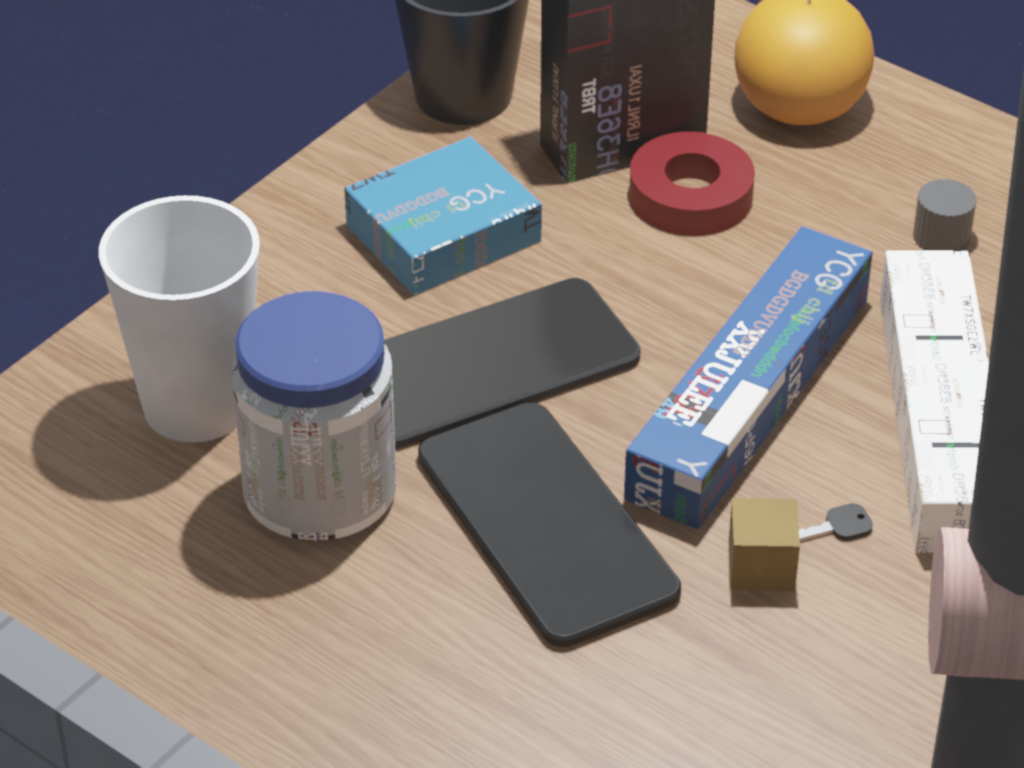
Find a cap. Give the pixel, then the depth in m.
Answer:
(944, 216), 1.494 m

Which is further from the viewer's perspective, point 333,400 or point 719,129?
point 719,129

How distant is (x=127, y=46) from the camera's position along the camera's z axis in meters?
3.052

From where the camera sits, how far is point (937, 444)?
135.0cm

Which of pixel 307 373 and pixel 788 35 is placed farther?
pixel 788 35

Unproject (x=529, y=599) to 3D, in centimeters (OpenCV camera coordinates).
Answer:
(0.9, 10.5, 131.2)

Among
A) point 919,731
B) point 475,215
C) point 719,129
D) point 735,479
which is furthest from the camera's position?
point 719,129

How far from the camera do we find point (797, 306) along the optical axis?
142.6 cm

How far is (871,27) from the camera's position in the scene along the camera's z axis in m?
3.079

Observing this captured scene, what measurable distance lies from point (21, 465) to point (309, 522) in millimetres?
165

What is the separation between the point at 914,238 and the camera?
1521 mm

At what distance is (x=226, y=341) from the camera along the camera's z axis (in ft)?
4.448

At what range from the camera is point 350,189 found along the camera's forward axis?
1510 mm

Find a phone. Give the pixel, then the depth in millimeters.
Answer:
(549, 524), 1349 millimeters

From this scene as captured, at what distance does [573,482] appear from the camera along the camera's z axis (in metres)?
1.371

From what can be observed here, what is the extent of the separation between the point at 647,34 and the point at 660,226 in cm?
10.8

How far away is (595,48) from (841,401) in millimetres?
245

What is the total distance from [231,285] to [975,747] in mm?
451

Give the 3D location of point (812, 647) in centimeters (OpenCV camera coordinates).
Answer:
(14.5, 12.7, 130.1)
